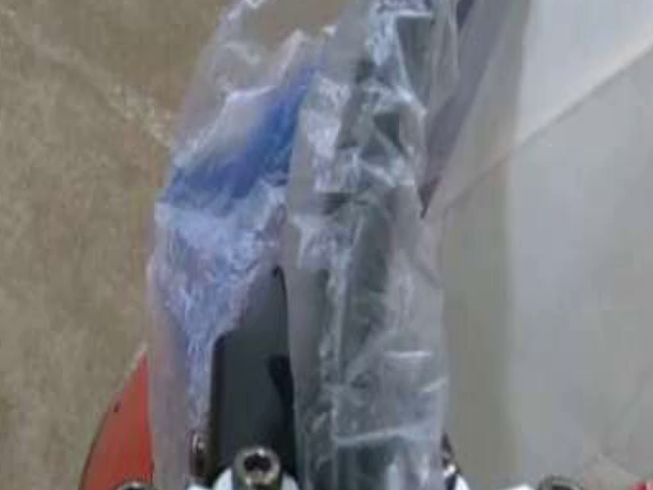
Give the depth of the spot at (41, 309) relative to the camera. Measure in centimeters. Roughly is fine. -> Estimated at 55 centimeters.
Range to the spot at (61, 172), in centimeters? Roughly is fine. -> About 64 centimeters from the camera.
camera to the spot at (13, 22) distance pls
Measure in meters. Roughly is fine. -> About 0.73 meters.
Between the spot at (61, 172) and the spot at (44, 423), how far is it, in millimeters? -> Just about 227 millimeters.
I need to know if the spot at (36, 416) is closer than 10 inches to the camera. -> no
